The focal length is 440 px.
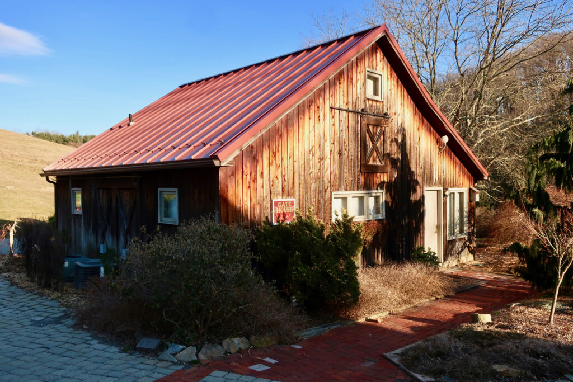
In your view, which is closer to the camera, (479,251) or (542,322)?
(542,322)

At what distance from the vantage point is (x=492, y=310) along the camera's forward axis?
8.59 meters

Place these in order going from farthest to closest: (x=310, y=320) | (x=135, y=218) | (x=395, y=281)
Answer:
(x=135, y=218) → (x=395, y=281) → (x=310, y=320)

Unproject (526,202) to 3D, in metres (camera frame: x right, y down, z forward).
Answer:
(5.45, 0.27, 10.00)

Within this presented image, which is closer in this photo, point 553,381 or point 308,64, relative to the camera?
point 553,381

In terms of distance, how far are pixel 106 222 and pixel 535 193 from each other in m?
10.8

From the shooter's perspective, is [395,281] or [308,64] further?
[308,64]

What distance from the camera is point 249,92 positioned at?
36.4 ft

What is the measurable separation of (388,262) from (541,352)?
5768 mm

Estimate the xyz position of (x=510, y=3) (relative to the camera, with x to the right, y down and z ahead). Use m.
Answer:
(8.70, -7.30, 17.12)

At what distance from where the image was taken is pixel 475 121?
18891mm

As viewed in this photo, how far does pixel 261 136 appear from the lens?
8875mm

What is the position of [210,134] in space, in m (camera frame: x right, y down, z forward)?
(-1.58, -1.17, 9.12)

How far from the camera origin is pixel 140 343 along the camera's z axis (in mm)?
6320

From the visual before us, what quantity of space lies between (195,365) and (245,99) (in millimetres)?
6651

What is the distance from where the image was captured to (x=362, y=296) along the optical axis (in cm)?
835

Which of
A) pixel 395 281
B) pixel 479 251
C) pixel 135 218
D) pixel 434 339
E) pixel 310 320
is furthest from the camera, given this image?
pixel 479 251

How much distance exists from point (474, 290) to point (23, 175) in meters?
43.2

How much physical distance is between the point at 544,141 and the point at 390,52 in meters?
4.47

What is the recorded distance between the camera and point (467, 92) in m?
18.4

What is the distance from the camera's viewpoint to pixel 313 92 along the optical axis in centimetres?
980

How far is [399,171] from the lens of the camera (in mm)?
12242

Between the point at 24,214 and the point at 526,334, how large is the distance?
105 ft
